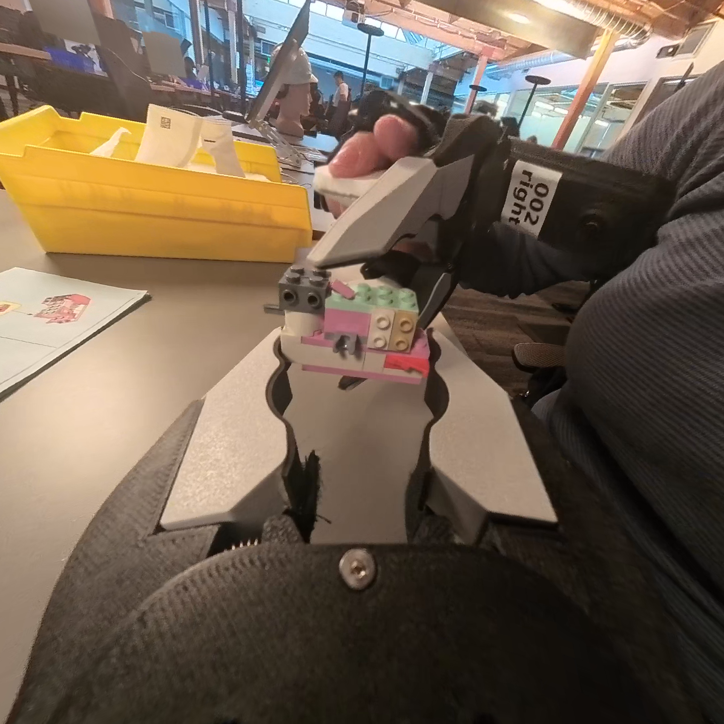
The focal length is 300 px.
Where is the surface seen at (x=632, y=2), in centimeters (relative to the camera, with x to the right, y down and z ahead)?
(353.7, -469.5, 397.1)

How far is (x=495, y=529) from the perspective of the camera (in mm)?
61

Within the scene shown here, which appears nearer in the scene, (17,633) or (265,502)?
(265,502)

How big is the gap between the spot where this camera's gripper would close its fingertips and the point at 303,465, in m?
0.094

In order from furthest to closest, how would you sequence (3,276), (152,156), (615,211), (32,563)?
(152,156) > (3,276) > (615,211) > (32,563)

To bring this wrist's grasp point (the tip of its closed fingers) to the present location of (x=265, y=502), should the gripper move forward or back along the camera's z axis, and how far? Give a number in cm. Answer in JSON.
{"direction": "back", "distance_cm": 8.6}

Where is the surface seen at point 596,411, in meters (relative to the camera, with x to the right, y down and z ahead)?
(0.181, 0.039, 0.234)

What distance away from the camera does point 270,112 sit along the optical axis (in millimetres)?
1895

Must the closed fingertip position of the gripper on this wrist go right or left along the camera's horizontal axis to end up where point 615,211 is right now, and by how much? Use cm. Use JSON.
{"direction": "right", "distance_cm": 12.7}

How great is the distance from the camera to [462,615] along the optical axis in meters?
0.045

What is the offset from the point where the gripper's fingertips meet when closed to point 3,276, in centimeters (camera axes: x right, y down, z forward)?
(-32.4, -6.2, 12.2)

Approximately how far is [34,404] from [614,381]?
1.247 ft

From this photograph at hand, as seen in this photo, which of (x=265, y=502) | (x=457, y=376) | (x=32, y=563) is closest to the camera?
(x=265, y=502)

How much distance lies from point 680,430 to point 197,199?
1.467 ft

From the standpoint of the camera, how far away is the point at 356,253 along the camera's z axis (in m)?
0.105

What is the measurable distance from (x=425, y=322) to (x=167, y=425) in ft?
0.571

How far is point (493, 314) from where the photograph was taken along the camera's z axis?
210.8 centimetres

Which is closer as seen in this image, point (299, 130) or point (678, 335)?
point (678, 335)

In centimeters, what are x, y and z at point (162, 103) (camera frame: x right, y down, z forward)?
(-204.2, -264.0, 310.7)

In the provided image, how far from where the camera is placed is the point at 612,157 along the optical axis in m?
0.275

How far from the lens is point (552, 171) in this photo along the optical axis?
0.168m

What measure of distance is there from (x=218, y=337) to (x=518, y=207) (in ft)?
0.823

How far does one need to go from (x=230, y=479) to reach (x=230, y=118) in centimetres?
237.1

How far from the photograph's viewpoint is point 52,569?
0.127 metres

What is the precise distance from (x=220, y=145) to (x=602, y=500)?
21.89 inches

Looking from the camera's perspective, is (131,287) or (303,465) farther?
(131,287)

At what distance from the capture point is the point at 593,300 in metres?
0.244
